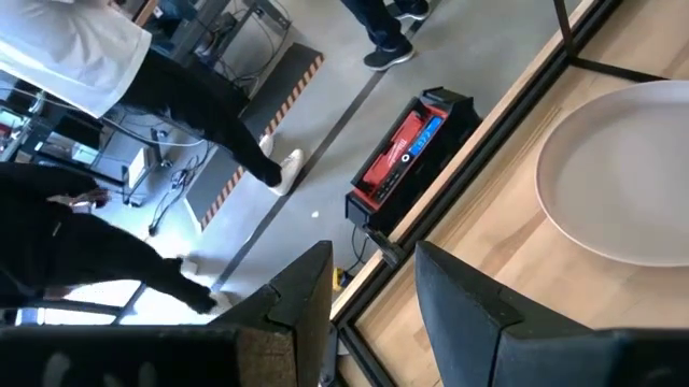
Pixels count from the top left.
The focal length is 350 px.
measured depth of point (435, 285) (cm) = 9
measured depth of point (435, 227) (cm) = 45
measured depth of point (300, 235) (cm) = 189
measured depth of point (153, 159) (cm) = 339
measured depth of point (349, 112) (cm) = 204
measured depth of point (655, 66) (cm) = 37
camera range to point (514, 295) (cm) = 7
